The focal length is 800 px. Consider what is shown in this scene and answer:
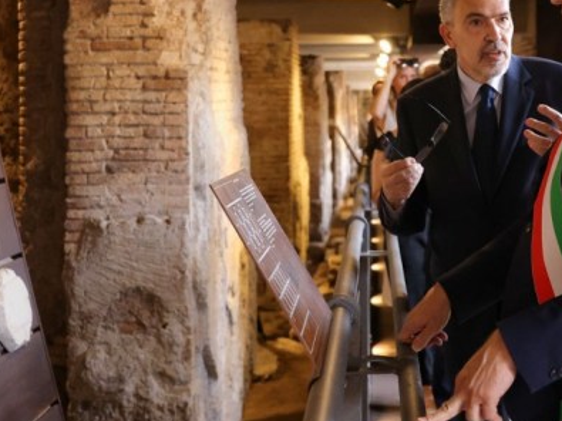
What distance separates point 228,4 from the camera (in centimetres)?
651

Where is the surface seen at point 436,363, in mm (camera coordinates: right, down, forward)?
(641, 621, 3404)

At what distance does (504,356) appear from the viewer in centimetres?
147

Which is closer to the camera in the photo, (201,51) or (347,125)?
(201,51)

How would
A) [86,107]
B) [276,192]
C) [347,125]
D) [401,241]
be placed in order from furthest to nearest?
1. [347,125]
2. [276,192]
3. [86,107]
4. [401,241]

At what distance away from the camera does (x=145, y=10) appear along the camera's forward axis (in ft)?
17.3

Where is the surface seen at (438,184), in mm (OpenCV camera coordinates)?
(503, -88, 2555)

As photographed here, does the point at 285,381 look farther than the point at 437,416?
Yes

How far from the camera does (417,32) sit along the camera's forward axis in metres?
8.90

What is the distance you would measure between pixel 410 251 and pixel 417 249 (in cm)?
5

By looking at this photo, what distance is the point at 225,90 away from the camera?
6438 mm

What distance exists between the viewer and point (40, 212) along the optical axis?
5969 mm

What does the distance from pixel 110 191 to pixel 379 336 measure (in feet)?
6.98

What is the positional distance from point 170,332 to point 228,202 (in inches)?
151

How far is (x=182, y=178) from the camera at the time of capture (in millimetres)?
5439

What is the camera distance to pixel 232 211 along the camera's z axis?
189cm

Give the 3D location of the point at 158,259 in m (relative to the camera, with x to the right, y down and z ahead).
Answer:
(-0.82, 0.32, 5.50)

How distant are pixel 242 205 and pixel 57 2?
4.33m

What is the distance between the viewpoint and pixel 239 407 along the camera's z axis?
282 inches

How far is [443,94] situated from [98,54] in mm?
3348

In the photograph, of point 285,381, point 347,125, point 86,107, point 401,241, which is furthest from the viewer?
point 347,125

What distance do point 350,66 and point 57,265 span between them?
679 inches

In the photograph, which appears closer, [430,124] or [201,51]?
[430,124]
